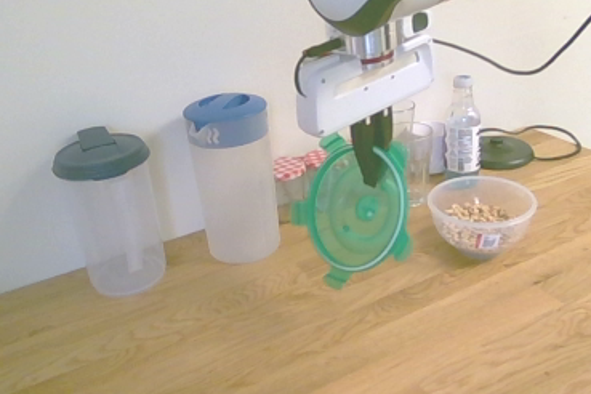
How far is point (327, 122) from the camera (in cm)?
69.9
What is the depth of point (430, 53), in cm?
77.8
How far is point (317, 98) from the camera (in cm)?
68.0
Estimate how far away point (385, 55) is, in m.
0.714
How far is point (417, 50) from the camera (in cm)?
76.9
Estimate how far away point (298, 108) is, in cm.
70.2
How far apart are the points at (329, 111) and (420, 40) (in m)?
0.150
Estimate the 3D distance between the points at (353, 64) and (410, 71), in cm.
9.9
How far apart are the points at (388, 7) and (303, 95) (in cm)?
17.9
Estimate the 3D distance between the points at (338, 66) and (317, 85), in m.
0.034
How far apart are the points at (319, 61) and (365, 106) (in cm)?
8.3
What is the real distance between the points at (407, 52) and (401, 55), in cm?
1.1
